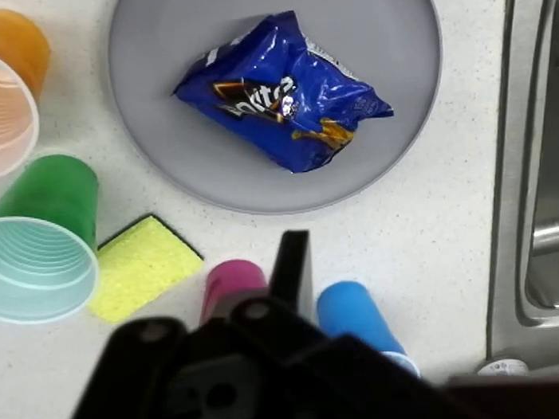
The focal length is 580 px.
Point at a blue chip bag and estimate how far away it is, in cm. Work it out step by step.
Position in the image: (290, 95)
Edges: (244, 140), (327, 54)
Size in the image = sqrt((327 - 244)^2 + (140 - 54)^2) = 120 px
Physical size: about 9.3 cm
Distance from the camera = focal length * physical size / size in the image = 580 * 9.3 / 120 = 45.0 cm
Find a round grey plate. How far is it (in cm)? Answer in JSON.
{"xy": [376, 0], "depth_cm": 46.1}
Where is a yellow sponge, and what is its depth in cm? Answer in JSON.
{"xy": [142, 272], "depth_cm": 52.8}
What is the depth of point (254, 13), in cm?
44.7
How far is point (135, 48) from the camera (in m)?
0.438
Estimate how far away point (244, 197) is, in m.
0.521
